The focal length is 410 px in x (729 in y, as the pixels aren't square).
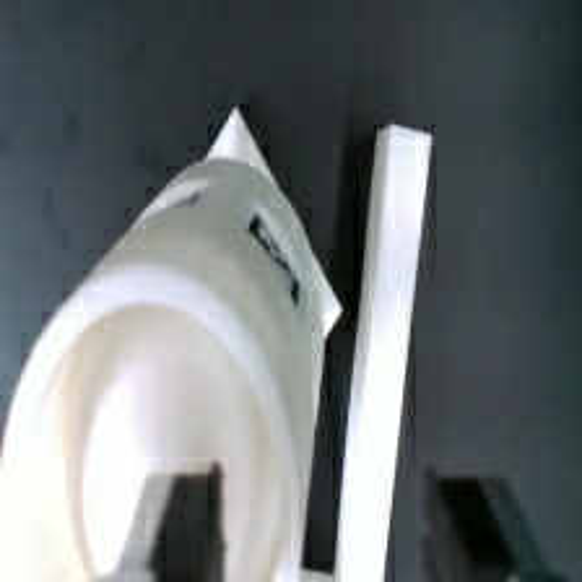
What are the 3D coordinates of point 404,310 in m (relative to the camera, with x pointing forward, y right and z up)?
(0.209, 0.055, -0.007)

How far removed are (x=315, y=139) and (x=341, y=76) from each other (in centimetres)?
2.4

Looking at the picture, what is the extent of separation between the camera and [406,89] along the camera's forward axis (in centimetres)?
23.0

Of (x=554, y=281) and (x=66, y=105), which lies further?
(x=554, y=281)

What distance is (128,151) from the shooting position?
0.743ft

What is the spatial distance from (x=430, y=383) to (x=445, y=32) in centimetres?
11.3

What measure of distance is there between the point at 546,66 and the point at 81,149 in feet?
0.85

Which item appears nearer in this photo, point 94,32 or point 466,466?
point 94,32

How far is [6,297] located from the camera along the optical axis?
9.07 inches

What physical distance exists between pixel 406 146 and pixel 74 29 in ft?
0.58

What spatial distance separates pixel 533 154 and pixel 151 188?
217mm

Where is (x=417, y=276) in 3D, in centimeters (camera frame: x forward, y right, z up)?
(24.0, 7.1, 0.3)

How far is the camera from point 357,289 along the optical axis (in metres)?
0.24

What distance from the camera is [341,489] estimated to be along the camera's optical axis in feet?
0.81

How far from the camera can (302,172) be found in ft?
0.76

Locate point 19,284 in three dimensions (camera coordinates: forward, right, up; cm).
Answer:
(23.0, -15.4, 0.1)

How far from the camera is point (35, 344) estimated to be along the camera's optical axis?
0.768 feet

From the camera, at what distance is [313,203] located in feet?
0.77

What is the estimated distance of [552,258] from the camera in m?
0.24

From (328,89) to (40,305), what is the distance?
0.576ft

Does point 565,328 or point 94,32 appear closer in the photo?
point 94,32
